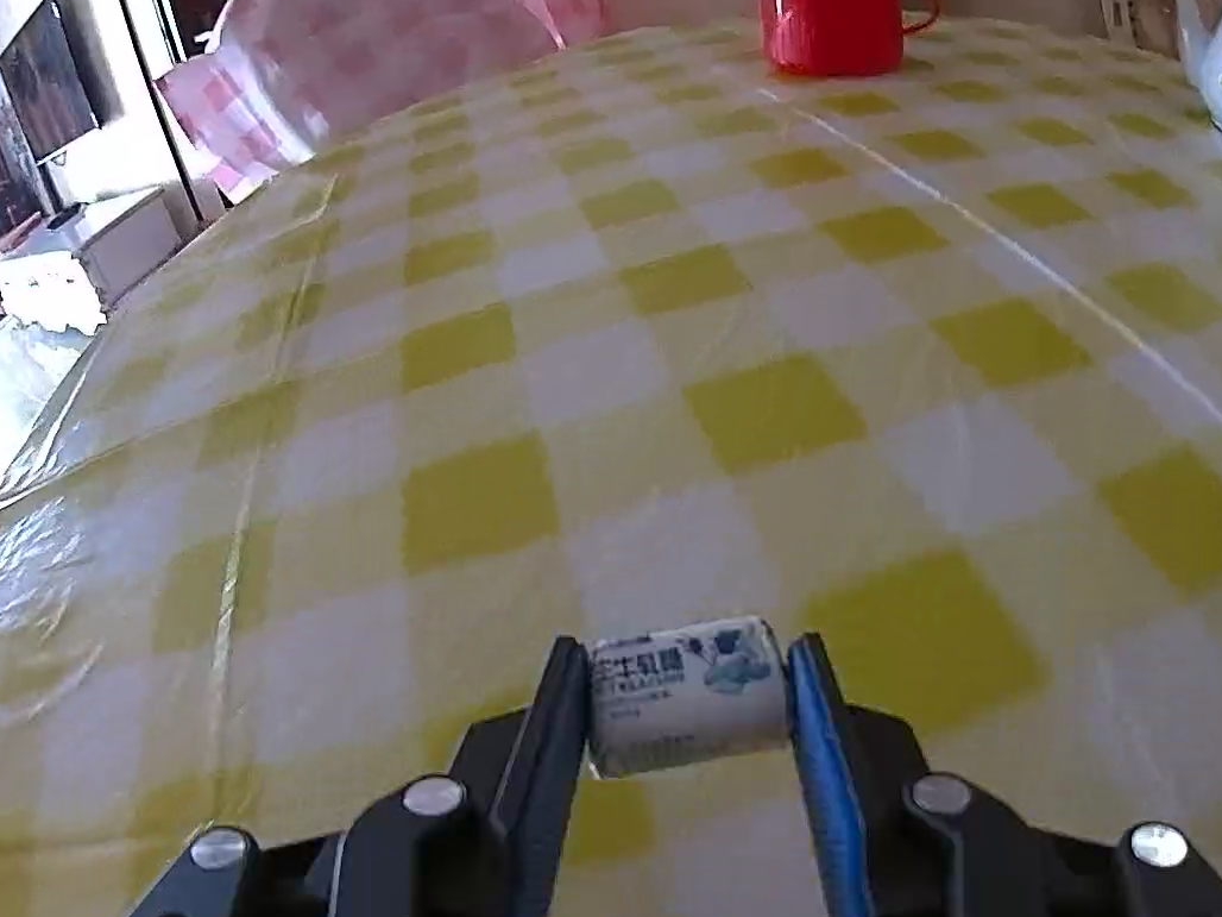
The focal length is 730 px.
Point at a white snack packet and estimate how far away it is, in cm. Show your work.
Location: (684, 692)
Opposite edges: (674, 629), (697, 763)
Size in the image = sqrt((697 - 674)^2 + (763 - 629)^2) = 136 px
Physical size: about 2.3 cm
Distance = focal length * physical size / size in the image = 730 * 2.3 / 136 = 12.3 cm
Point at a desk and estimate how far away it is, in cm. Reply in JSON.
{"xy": [764, 408], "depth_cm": 27.7}
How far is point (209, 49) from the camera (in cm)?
81.6
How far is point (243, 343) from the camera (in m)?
0.38
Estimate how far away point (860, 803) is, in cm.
8.0
